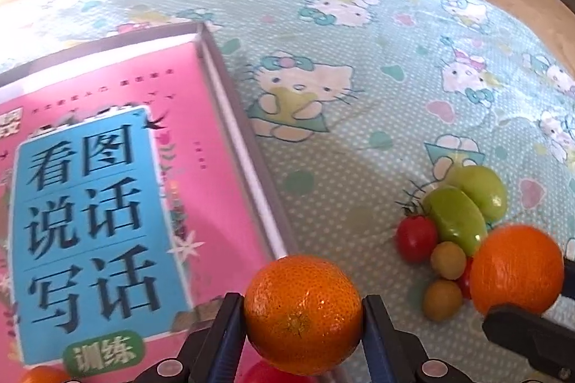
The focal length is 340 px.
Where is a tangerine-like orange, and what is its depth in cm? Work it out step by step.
Position in the image: (302, 304)
Opposite edges: (244, 315), (361, 315)
Size in pixels = 361 − 244 = 117 px
Physical size ≈ 3.8 cm
Depth = focal length × physical size ÷ size in pixels = 340 × 3.8 ÷ 117 = 11.0 cm
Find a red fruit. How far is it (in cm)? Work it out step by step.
Position in the image: (416, 236)
Opposite edges: (403, 259), (427, 218)
Size in pixels = √((427 − 403)² + (259 − 218)²) = 48 px
Physical size ≈ 3.1 cm
Depth = focal length × physical size ÷ size in pixels = 340 × 3.1 ÷ 48 = 22.0 cm
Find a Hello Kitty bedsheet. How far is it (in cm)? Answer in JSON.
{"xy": [376, 76], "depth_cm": 30.6}
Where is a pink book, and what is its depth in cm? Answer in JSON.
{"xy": [108, 198], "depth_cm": 18.8}
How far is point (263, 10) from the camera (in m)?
0.334
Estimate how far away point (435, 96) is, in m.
0.312
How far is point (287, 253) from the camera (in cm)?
17.7
